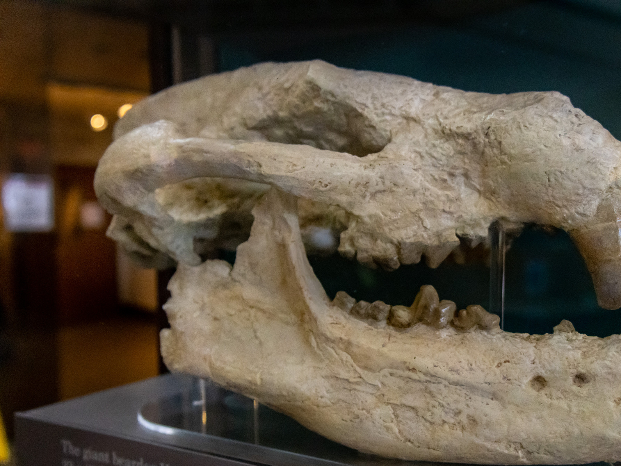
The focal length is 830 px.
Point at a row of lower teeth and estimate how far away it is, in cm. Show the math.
Location: (419, 312)
Edges: (333, 304), (499, 320)
Size in pixels = √((499 - 333)² + (320 - 304)²) = 167 px
Real size ≈ 9.6 cm
Distance from the camera = focal length · real size / size in pixels = 830 · 9.6 / 167 = 47.7 cm
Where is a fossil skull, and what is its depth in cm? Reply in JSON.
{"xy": [395, 216], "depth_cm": 47.0}
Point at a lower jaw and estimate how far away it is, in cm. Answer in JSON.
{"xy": [411, 367], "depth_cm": 46.5}
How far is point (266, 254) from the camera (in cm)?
51.9
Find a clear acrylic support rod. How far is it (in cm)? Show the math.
Location: (497, 270)
Edges: (497, 220), (502, 328)
Size in pixels = √((502 - 497)² + (328 - 220)²) = 108 px
Real size ≈ 7.0 cm
Distance from the camera = focal length · real size / size in pixels = 830 · 7.0 / 108 = 53.8 cm
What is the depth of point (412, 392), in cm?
46.9
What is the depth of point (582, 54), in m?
0.598
